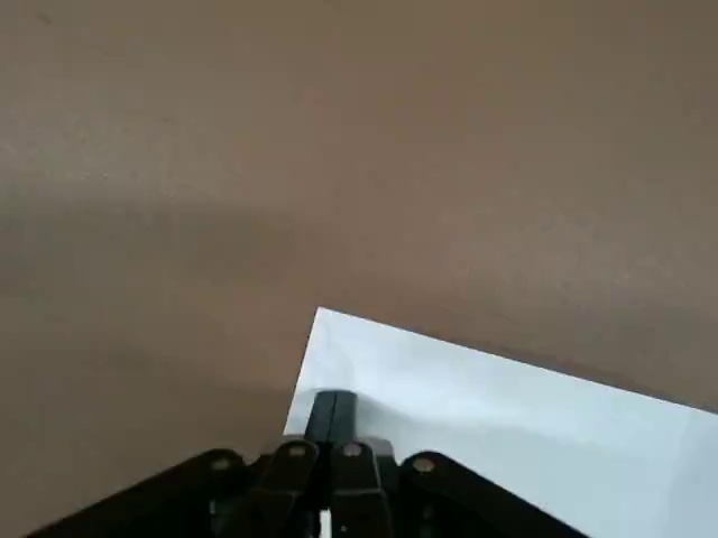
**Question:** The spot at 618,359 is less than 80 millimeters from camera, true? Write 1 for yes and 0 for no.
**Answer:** 0

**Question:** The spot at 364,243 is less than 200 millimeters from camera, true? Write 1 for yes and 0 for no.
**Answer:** 1

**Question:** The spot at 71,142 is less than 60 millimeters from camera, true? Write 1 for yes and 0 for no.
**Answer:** 0

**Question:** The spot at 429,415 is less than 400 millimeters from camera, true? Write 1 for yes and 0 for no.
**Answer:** 1

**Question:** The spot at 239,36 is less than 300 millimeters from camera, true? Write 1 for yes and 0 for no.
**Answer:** 1

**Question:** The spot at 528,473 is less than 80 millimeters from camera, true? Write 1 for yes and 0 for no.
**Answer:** 0

